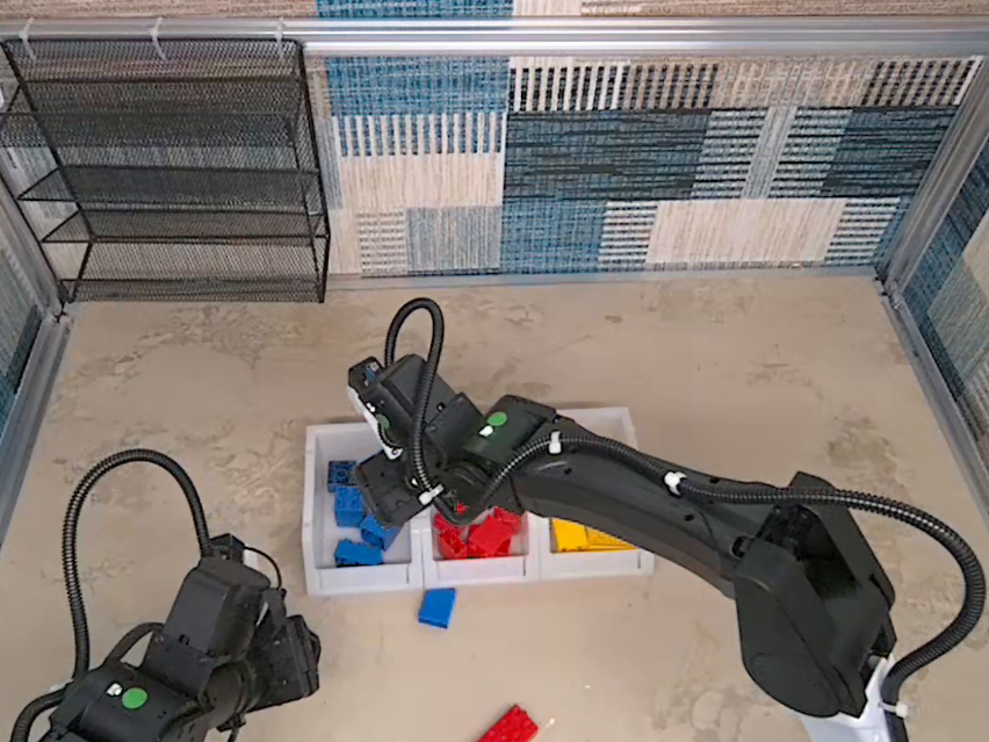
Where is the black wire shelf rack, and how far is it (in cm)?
(146, 168), 111.4 cm
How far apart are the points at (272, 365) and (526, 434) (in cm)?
57.5
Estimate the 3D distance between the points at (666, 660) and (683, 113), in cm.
63.7
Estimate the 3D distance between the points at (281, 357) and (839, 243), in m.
0.79
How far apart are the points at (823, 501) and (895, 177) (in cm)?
78.3
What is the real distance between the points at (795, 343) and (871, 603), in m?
0.66
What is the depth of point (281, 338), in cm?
117.1
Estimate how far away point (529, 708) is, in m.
0.85
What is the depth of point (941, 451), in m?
1.05
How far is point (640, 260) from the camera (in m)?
1.26
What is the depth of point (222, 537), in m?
0.77
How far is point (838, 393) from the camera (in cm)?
111.3
